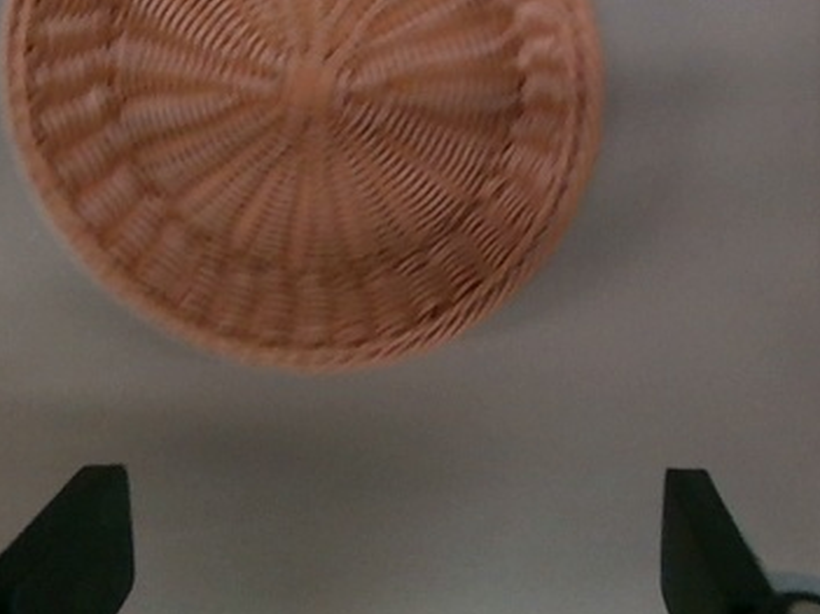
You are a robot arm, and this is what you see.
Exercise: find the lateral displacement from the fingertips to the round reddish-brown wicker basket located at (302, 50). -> 7 cm left
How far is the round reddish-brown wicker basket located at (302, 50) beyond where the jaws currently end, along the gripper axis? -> 33 cm
